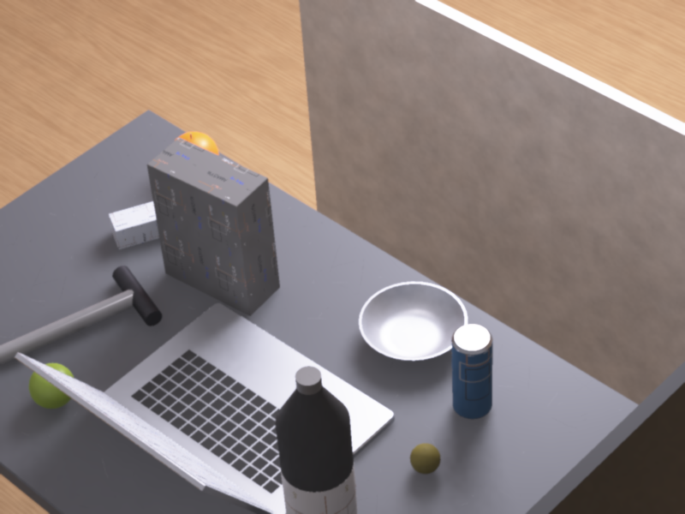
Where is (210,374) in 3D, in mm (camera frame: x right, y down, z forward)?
(-181, 161, 2459)

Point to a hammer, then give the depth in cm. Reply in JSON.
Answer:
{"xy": [89, 316], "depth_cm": 253.8}

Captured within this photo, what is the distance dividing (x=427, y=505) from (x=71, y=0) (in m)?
2.412

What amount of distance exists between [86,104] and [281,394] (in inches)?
71.25

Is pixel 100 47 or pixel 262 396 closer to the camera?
pixel 262 396

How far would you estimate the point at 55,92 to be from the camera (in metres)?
4.122

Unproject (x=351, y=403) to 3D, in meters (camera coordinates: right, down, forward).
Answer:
(0.012, 0.195, 2.408)

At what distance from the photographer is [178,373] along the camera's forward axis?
8.080ft

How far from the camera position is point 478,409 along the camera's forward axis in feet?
7.788

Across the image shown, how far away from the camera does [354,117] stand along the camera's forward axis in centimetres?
315.8

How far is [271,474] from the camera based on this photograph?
2.327 m

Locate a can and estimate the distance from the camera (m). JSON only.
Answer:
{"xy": [472, 371], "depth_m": 2.321}

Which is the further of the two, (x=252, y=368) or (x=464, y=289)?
(x=464, y=289)

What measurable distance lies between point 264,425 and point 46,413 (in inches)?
11.90

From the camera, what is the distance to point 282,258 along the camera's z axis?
103.67 inches

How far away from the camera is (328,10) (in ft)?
9.960

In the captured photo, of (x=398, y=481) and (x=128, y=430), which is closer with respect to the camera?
(x=128, y=430)

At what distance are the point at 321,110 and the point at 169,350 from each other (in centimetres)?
84.7

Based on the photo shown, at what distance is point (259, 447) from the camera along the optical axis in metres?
2.360
